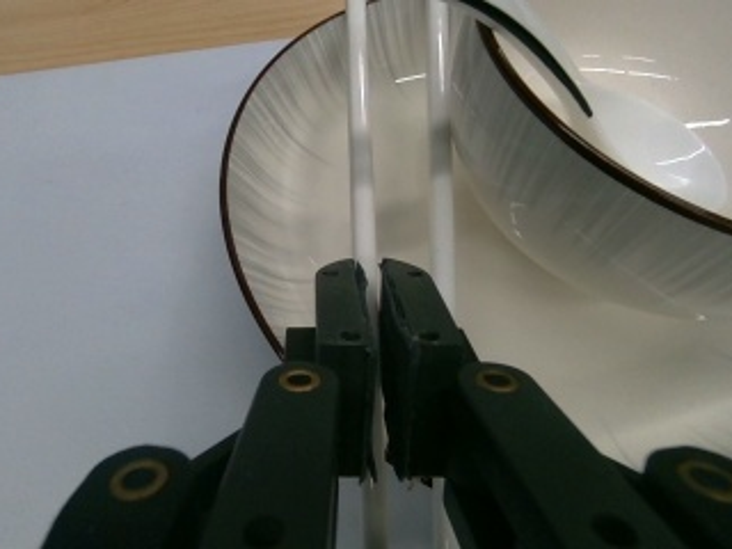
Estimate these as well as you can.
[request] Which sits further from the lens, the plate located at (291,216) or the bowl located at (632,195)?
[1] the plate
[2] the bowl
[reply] 1
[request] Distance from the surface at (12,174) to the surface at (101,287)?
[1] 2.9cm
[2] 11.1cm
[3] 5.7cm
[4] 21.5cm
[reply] 3
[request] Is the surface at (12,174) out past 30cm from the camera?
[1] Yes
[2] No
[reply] 2
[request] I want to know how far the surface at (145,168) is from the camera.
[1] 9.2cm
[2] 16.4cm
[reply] 2
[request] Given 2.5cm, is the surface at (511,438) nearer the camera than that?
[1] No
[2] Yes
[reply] 1
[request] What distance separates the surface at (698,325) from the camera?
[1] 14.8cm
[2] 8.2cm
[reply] 1
